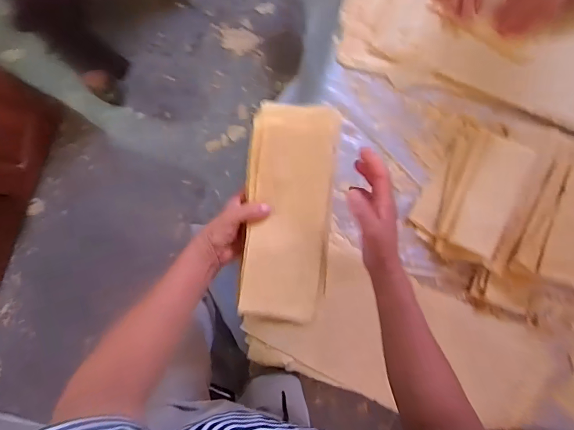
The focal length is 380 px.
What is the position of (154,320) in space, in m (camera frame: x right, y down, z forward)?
(-0.155, 0.123, 0.441)

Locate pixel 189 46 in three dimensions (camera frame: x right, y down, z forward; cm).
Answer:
(-33.9, -58.4, 131.0)

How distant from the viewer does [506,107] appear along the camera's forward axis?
866 millimetres

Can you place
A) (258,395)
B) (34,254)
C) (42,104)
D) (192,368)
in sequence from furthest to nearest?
(34,254), (42,104), (192,368), (258,395)

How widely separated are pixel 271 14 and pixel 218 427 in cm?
132.1

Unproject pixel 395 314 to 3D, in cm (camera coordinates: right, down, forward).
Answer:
(14.1, 12.9, 49.1)

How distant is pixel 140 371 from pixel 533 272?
0.786 meters

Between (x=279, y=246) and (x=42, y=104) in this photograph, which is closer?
(x=279, y=246)

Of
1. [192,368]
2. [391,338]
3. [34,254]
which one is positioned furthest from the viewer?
[34,254]

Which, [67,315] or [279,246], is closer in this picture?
[279,246]

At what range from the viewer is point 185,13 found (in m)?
1.323

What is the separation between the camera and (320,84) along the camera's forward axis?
34.56 inches

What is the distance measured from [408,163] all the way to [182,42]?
91.5 centimetres

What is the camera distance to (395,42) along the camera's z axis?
87.2 cm

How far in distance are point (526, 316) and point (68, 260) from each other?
1.362m

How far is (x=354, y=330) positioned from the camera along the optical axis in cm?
85.9

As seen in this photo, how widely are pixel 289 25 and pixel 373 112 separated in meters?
0.640

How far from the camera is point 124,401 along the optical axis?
0.394 m

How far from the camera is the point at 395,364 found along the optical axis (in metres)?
0.495

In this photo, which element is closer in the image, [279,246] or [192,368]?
[279,246]

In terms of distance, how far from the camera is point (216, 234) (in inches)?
20.79

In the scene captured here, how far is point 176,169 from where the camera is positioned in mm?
1306

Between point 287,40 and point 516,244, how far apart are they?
963mm
